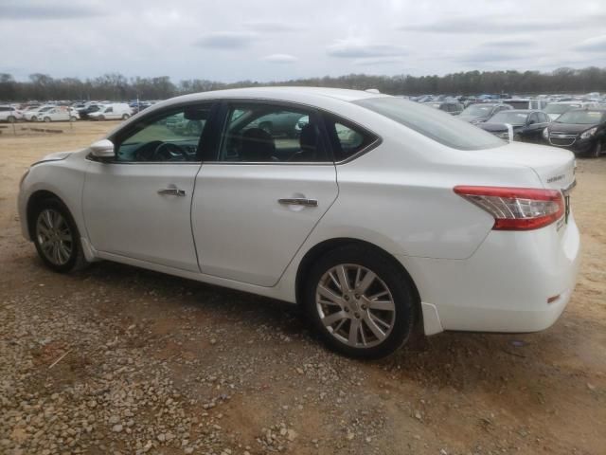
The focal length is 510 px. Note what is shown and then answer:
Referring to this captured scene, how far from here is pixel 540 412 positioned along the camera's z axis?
268 cm

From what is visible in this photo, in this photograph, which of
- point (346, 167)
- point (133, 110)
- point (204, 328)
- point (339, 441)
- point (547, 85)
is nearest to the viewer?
point (339, 441)

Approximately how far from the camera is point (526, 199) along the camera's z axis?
252 centimetres

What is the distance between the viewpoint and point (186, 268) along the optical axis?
3.70 m

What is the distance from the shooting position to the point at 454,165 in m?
2.69

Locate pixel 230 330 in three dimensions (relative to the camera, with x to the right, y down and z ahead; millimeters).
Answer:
(-506, 718, 3549)

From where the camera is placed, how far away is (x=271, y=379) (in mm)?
2955

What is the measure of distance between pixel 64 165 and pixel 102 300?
1204 mm

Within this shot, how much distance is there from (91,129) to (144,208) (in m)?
32.0

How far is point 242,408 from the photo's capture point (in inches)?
106

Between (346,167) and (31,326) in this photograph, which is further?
(31,326)

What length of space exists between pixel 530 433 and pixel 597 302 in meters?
2.01

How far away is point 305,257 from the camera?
311cm

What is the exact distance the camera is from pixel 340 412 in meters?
2.67

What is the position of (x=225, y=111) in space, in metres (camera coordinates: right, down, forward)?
(-0.53, -0.80, 3.50)

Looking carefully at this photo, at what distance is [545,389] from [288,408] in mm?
1475

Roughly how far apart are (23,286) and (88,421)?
2.21 meters

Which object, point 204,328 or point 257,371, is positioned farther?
point 204,328

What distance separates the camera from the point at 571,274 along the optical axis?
2824 mm

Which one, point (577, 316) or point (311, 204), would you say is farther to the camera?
point (577, 316)

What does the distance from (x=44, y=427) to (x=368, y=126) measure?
2.35 m

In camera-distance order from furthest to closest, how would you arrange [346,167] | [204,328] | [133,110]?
[133,110] → [204,328] → [346,167]

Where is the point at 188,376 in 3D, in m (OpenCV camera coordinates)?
(-0.67, 0.88, 2.98)
